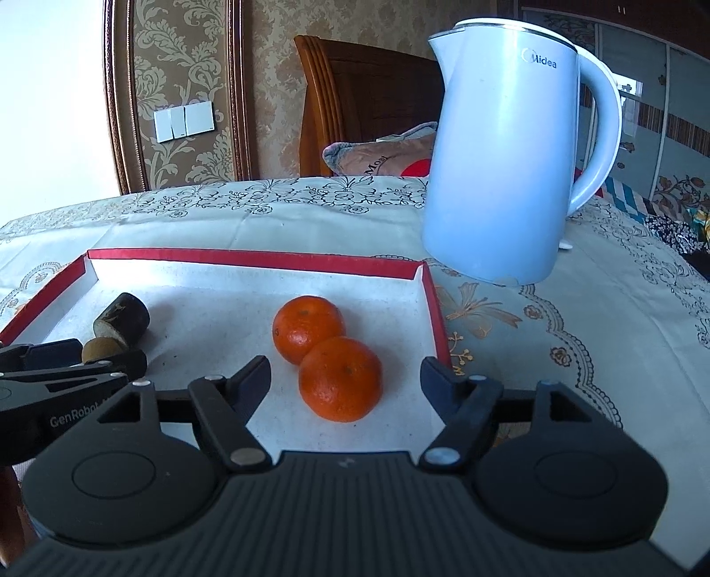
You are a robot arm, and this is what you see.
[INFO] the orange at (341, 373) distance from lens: 6.0 inches
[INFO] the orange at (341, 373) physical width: 1.7 inches
